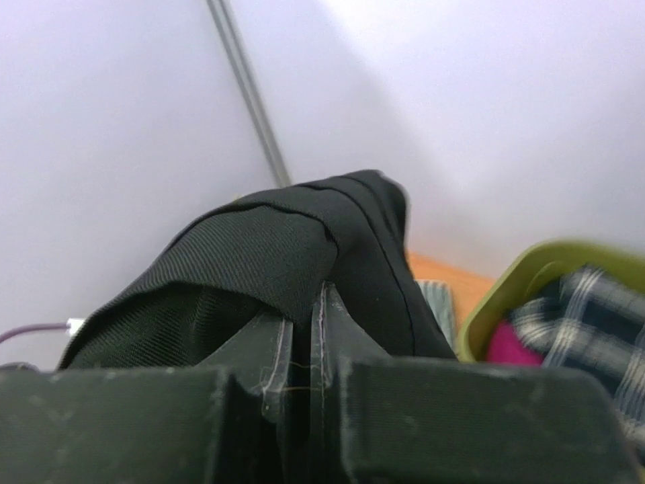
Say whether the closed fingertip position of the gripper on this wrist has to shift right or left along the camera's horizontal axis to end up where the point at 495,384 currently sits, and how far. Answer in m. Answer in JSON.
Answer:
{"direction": "right", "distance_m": 0.021}

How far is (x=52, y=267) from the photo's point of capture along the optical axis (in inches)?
28.87

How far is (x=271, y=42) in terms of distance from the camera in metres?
0.799

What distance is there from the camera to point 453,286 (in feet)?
2.748

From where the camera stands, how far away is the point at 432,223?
839mm

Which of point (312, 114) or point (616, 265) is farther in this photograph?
point (312, 114)

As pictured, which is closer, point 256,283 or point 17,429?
point 17,429

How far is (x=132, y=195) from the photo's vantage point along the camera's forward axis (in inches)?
31.46

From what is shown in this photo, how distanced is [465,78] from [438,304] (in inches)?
14.34

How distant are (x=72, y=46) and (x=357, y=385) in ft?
2.643

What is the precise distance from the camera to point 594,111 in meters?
0.532

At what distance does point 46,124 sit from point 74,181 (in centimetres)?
10.1

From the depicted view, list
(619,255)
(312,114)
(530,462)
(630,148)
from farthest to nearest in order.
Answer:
1. (312,114)
2. (619,255)
3. (630,148)
4. (530,462)

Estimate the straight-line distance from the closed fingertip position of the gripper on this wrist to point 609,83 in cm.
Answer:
52.5

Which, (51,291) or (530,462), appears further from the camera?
(51,291)

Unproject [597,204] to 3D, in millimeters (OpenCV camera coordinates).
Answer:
(375, -52, 605)

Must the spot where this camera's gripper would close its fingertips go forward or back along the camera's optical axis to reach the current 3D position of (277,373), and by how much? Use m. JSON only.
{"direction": "back", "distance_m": 0.076}

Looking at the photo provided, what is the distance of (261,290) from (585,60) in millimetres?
554

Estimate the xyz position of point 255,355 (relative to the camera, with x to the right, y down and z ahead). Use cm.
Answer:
(-1.3, 2.2, 8.2)

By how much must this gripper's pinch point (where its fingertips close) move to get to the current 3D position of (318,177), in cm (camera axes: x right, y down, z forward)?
(-0.3, -16.3, 82.8)

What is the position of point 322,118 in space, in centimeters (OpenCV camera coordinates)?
(0.0, -24.0, 84.5)

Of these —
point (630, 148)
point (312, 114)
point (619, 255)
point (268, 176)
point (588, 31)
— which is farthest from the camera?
point (268, 176)

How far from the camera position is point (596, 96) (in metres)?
0.521

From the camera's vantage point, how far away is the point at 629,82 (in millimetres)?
491

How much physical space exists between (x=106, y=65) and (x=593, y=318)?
0.814 meters

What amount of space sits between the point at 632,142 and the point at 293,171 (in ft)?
2.179

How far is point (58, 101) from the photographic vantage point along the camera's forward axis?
66.7 centimetres
